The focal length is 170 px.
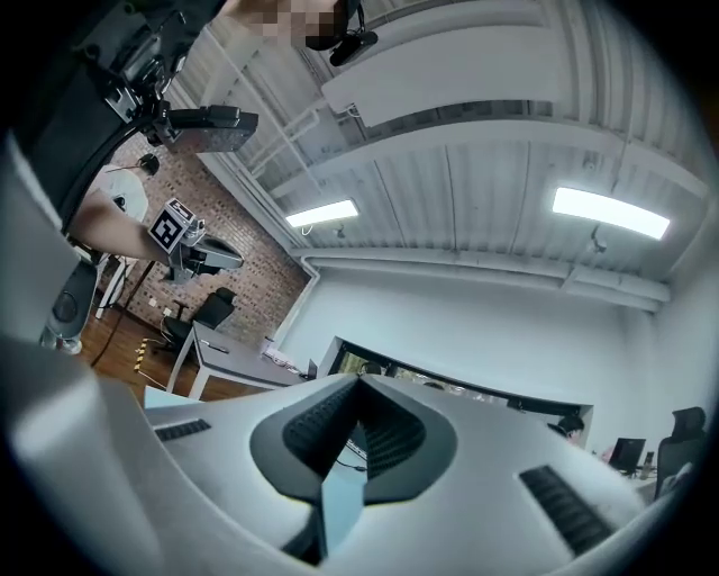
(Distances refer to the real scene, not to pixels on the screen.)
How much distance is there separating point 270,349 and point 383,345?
1.337 m

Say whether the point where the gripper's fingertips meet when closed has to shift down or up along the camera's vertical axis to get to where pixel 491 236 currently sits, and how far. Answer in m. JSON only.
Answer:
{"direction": "up", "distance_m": 0.613}

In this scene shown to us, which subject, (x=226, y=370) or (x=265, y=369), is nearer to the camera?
(x=226, y=370)

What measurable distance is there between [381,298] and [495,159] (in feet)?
6.783

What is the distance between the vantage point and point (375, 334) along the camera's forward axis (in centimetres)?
218.8

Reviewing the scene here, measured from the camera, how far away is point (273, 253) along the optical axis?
2850 mm

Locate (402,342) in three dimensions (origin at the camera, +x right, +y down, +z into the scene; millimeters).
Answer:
(545, 671, 1980)

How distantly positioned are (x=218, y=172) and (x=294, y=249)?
1873mm

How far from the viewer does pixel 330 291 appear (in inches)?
115.65

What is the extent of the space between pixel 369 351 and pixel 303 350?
1.089 meters

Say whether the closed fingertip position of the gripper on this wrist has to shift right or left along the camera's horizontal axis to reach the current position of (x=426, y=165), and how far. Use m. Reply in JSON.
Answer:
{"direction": "right", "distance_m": 0.641}

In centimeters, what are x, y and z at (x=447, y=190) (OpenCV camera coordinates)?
(87.9, -94.9, 142.2)

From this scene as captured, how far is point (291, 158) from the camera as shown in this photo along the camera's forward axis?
174.1 cm

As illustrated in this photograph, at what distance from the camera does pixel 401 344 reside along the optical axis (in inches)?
77.44

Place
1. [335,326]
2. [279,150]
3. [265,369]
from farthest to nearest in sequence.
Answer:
[335,326] → [279,150] → [265,369]

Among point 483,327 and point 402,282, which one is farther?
point 402,282

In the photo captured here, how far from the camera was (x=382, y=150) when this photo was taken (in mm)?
1296

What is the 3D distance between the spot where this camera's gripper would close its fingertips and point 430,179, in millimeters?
1844

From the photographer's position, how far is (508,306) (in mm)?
1561

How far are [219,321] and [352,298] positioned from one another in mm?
1917

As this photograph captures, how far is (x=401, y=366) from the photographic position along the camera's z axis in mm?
1858

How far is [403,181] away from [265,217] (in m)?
2.323

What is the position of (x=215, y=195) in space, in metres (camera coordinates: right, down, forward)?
(-2.248, -1.453, 2.010)

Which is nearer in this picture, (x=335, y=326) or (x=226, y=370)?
(x=226, y=370)

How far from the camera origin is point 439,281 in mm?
2136

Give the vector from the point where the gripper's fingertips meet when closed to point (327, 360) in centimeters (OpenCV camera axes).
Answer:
(-42.2, 97.5, 215.5)

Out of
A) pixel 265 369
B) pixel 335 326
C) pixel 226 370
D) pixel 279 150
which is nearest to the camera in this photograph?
pixel 226 370
